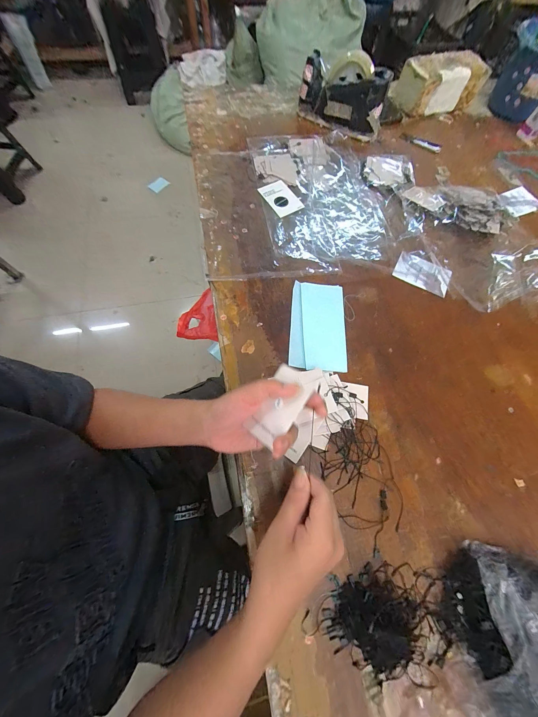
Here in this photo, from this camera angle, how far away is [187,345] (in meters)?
1.177

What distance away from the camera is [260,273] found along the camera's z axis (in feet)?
1.496

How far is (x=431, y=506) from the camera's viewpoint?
1.086 feet

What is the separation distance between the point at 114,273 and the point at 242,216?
1270 mm

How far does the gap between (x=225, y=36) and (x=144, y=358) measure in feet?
6.720

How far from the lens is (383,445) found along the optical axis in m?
0.357

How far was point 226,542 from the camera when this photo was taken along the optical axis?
0.504 metres

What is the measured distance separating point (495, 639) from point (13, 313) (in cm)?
176.9

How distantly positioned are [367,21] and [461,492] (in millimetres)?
2312

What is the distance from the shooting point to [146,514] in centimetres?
36.1

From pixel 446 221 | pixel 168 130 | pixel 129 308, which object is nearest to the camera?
pixel 446 221

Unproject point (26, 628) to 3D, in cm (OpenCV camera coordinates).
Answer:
(-18.0, 20.1, 18.8)

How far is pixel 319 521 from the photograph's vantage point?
222 millimetres

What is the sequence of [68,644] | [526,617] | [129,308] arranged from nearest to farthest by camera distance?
[68,644] < [526,617] < [129,308]

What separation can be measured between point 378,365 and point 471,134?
72.5 cm

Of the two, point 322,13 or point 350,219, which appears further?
point 322,13

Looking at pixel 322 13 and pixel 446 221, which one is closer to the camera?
pixel 446 221

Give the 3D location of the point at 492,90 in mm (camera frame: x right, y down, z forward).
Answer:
(614, -736, 695)

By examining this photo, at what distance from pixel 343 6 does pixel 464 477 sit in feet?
7.367

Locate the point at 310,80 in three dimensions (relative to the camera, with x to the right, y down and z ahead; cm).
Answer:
(9.3, -62.5, 56.7)

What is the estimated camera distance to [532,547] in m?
0.319

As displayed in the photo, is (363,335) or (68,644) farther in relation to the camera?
(363,335)

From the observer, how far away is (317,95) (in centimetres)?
58.7
